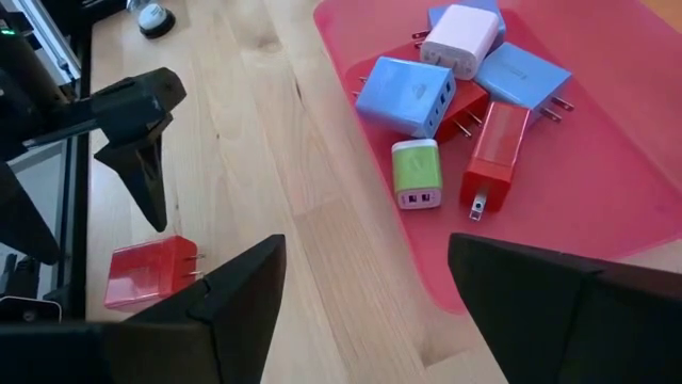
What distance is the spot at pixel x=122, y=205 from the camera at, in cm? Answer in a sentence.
From where the picture was taken, the spot at pixel x=122, y=205 is about 32.3 cm away.
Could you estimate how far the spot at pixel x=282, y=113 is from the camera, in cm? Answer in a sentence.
In camera coordinates, the spot at pixel x=282, y=113 has a depth of 32.6 cm.
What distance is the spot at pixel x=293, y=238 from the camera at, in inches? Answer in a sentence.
The camera sees the spot at pixel x=293, y=238 at a depth of 10.4 in.
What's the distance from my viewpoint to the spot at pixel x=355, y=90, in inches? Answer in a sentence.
The estimated depth of the spot at pixel x=355, y=90 from the camera is 12.5 in.
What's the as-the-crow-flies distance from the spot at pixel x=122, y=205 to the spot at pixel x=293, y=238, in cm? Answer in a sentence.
A string stretched from the spot at pixel x=122, y=205 to the spot at pixel x=293, y=238 would measure 18.0 cm.
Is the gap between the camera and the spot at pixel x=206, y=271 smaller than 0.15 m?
No.
